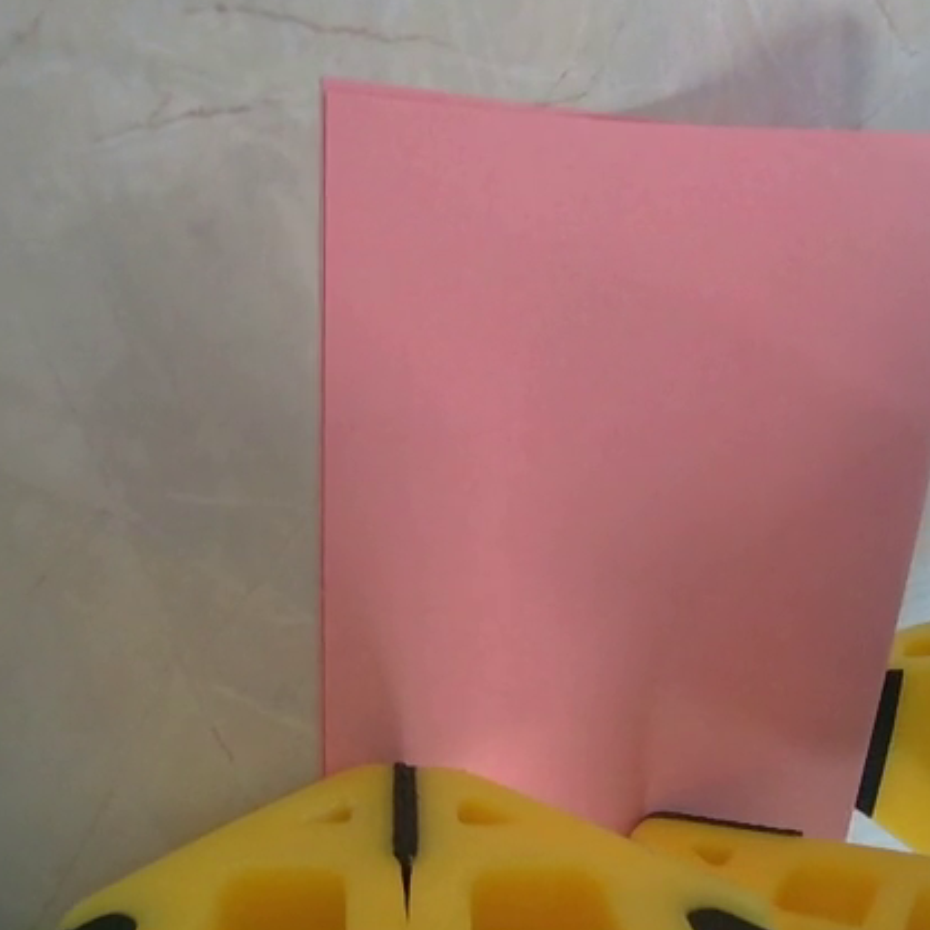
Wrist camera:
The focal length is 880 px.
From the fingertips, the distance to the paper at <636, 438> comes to 5 centimeters.
